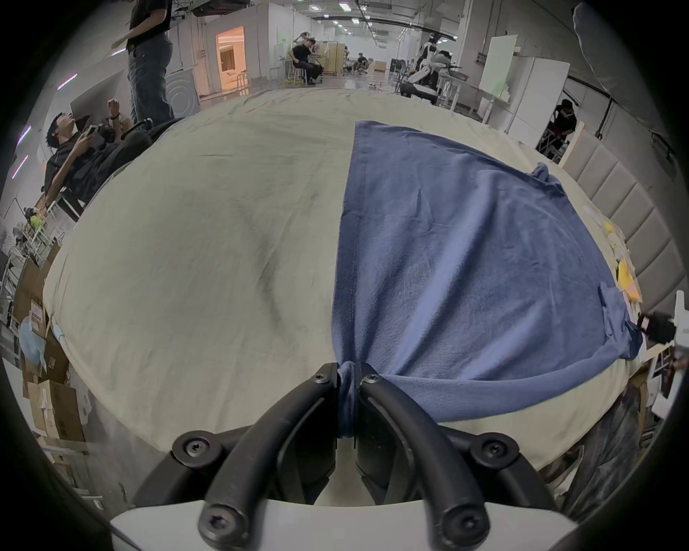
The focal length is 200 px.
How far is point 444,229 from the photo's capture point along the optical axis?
0.625ft

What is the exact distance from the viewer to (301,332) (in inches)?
5.24

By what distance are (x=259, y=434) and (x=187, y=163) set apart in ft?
1.348

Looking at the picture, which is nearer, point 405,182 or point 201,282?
point 201,282

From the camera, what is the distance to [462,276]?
160 mm

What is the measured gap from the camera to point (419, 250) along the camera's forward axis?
0.174 metres

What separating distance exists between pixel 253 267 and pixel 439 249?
165 mm

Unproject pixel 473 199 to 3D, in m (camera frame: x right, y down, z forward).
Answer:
(0.170, -0.102, 0.223)

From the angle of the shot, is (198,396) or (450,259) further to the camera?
(450,259)

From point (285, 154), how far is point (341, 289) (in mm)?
233

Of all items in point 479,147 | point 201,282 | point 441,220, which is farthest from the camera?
point 479,147

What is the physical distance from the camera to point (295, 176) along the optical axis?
0.224 m

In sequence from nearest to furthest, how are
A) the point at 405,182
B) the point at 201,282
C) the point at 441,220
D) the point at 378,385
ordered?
the point at 378,385 → the point at 201,282 → the point at 441,220 → the point at 405,182

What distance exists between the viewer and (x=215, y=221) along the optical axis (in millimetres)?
181

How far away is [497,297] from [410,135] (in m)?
0.329

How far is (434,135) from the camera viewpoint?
12.95 inches

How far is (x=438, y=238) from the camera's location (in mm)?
184

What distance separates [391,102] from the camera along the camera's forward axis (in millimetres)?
534

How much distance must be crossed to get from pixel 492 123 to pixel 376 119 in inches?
161.28

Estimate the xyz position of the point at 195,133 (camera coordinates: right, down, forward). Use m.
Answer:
(-0.392, -0.378, 0.354)

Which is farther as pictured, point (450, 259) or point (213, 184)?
point (213, 184)

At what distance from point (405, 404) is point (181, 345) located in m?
0.156

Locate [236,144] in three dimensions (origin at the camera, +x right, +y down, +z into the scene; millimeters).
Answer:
(-193, -236, 282)
